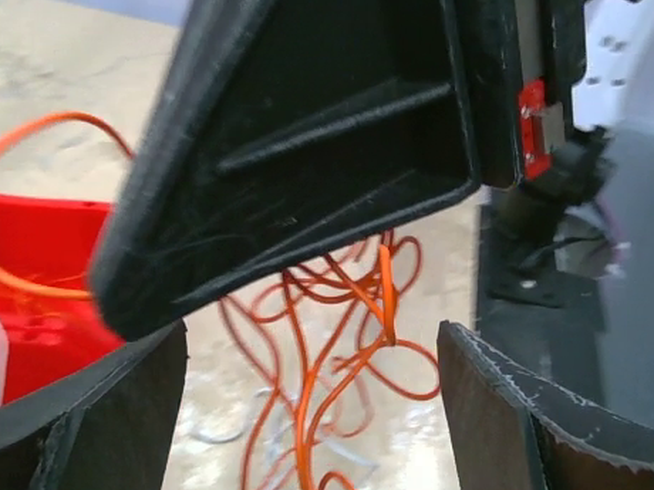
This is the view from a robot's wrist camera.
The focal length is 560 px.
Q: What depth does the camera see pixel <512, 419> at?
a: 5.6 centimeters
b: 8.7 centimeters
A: b: 8.7 centimeters
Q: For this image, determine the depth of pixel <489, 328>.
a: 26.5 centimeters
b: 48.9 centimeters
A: b: 48.9 centimeters
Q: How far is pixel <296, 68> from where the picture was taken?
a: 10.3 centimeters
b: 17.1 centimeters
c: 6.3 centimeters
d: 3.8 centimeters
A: a: 10.3 centimeters
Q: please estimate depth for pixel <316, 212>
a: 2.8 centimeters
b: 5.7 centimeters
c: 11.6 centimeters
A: c: 11.6 centimeters
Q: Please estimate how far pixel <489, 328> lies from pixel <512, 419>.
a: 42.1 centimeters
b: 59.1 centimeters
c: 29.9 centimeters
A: a: 42.1 centimeters
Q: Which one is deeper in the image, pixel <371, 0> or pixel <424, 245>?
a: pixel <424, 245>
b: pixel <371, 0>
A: a: pixel <424, 245>
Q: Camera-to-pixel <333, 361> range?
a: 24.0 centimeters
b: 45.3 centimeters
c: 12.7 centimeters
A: b: 45.3 centimeters
